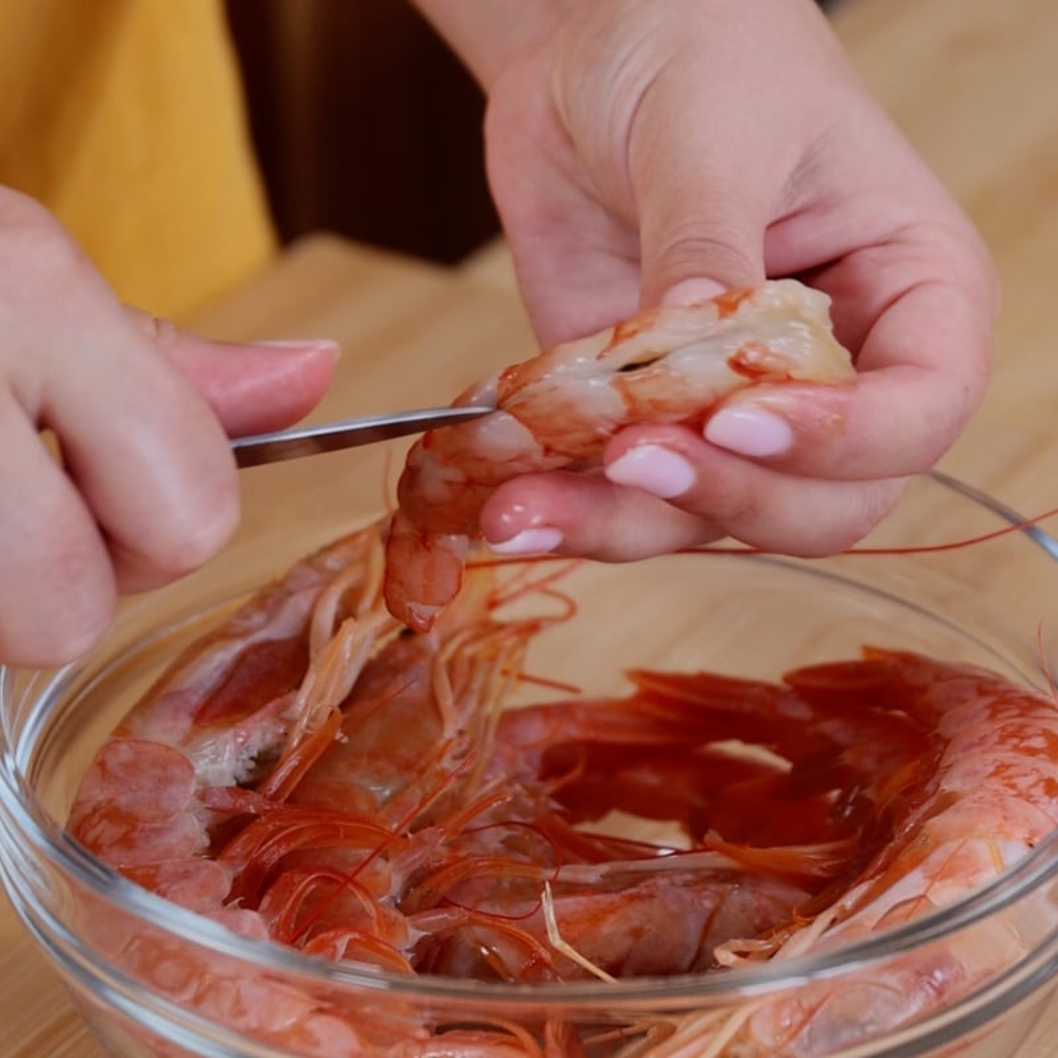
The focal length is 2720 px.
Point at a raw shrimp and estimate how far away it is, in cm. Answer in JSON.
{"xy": [591, 414], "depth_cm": 41.8}
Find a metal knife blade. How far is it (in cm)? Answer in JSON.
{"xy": [345, 434], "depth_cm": 41.1}
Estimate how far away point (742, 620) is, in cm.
52.2
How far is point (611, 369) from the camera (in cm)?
41.3
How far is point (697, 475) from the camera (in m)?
0.422
